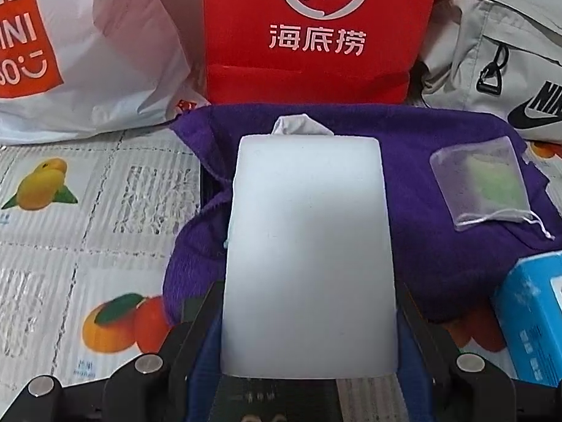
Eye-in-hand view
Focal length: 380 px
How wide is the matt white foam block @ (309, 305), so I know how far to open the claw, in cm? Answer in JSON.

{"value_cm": 4.9}

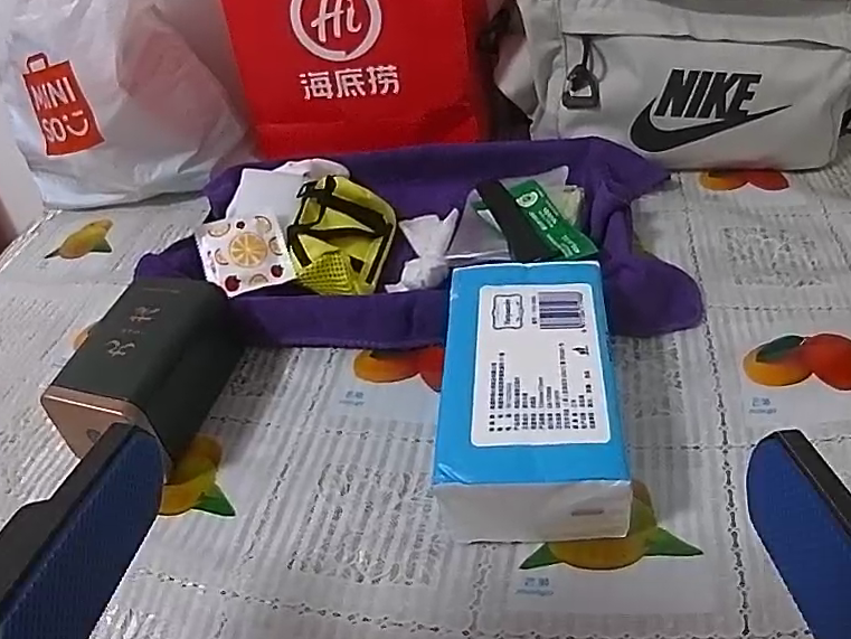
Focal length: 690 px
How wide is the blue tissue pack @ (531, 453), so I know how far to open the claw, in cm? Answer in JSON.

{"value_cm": 8.5}

